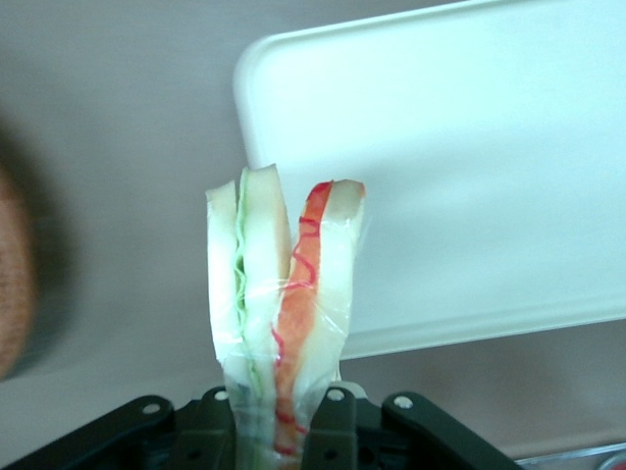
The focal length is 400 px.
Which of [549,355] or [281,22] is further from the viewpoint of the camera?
[549,355]

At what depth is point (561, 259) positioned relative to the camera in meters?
0.332

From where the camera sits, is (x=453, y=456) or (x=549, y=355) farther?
(x=549, y=355)

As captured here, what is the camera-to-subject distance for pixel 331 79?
289mm

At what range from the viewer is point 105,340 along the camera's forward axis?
35.7 centimetres

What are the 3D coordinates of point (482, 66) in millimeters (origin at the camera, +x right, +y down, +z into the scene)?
(123, -122, 286)

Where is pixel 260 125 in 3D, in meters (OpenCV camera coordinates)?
(-0.040, -0.082, 0.299)

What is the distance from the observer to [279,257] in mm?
123

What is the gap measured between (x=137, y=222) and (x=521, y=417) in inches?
15.90

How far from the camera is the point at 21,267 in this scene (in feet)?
0.917

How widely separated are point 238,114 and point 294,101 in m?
0.043

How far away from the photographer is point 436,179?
1.022 feet

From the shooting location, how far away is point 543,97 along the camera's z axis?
0.292m

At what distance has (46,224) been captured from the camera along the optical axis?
0.321 metres

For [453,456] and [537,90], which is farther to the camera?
[537,90]

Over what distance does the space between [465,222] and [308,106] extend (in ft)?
0.513

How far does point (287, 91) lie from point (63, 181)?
0.624 ft
